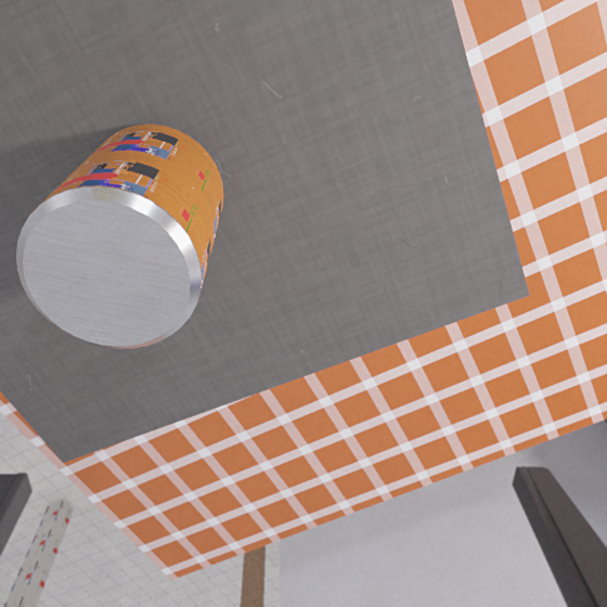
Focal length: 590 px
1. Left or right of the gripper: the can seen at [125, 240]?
left
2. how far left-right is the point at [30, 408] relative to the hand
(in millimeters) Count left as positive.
176
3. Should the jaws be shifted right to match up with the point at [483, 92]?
yes
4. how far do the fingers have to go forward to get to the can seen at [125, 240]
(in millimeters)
117
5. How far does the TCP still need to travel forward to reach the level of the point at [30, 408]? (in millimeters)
230
